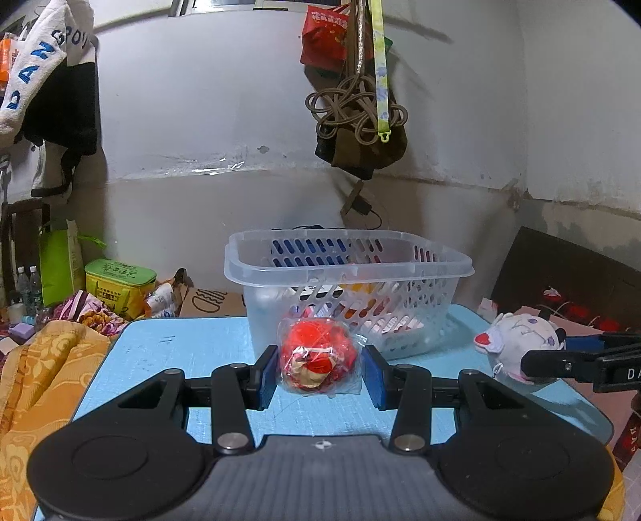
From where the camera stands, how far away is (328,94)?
759 millimetres

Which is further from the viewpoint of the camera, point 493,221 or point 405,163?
point 493,221

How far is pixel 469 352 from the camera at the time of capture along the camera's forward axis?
0.37m

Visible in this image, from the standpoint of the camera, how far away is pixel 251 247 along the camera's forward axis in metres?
0.41

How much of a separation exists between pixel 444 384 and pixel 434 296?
0.828 feet

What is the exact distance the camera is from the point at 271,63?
0.85m

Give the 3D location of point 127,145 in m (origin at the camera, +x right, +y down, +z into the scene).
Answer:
(-0.716, -0.517, 0.854)

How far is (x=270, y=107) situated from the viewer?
2.985ft

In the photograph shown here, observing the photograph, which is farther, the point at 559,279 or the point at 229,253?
the point at 559,279

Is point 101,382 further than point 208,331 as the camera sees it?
No

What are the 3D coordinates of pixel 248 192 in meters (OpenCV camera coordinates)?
(-0.251, -0.322, 1.001)

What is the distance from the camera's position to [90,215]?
35.50 inches

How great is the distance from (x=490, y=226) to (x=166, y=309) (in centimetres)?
139.8

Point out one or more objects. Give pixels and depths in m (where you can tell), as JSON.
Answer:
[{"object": "clear slotted plastic basket", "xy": [349, 265]}, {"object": "light blue desk", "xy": [168, 345], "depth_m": 0.352}]

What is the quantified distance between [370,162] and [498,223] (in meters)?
0.77

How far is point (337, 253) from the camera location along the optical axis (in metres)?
0.46

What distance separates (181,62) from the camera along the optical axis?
78.2 cm

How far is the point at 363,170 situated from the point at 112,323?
3.152 ft
